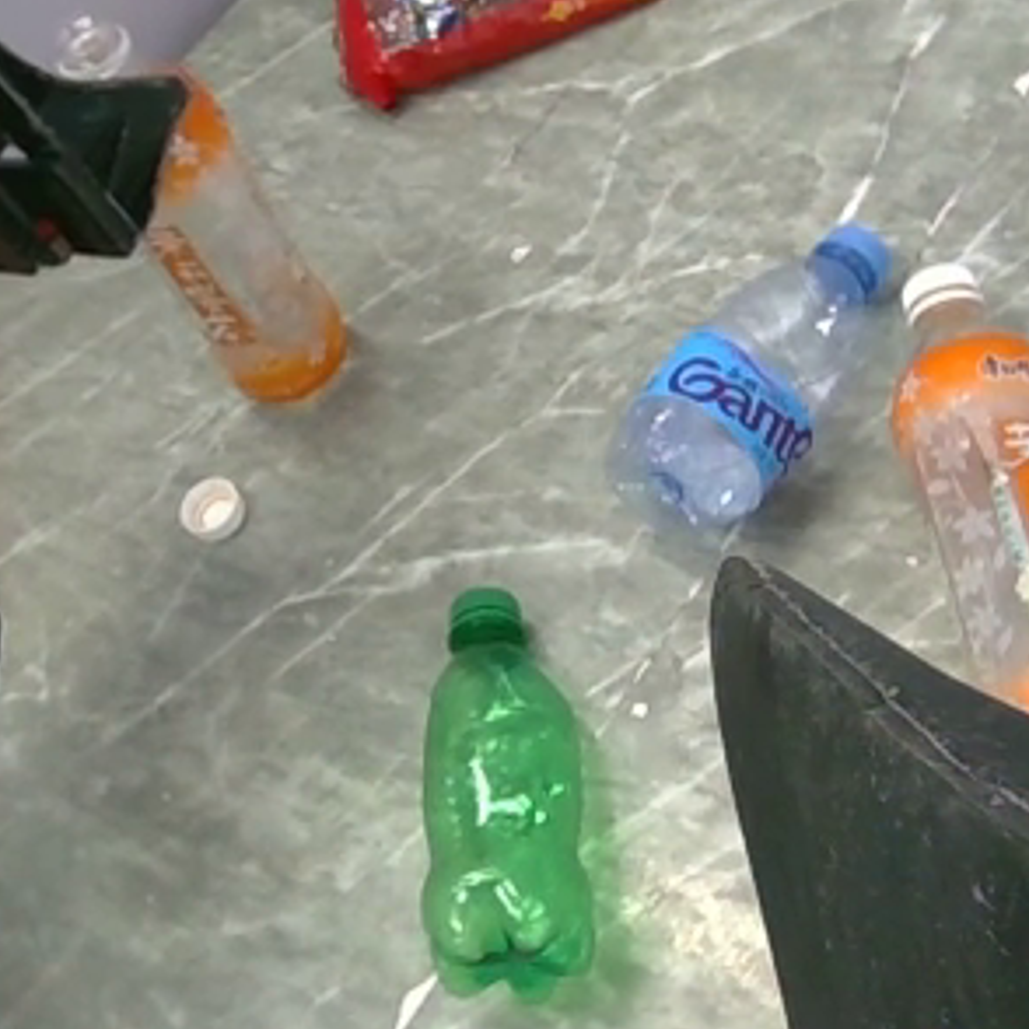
the green bottle how wide
Answer: approximately 5.7 centimeters
The green bottle and the blue label at 705,376: which one is nearer to the camera?
Answer: the green bottle
